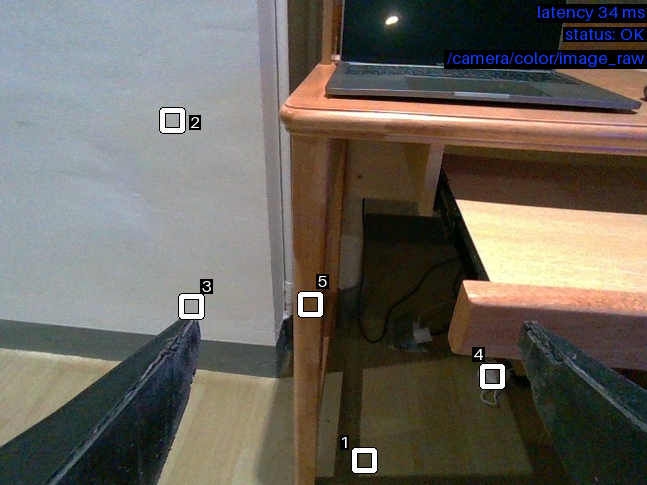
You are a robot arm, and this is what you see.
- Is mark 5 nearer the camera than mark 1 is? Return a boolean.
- True
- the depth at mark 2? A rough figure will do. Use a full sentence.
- The distance from the camera to mark 2 is 67 cm.
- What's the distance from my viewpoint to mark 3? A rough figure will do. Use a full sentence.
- In this image, the depth of mark 3 is roughly 89 cm.
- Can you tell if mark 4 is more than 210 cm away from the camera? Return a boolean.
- False
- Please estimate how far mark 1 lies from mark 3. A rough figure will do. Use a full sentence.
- The distance separating mark 1 and mark 3 is roughly 49 cm.
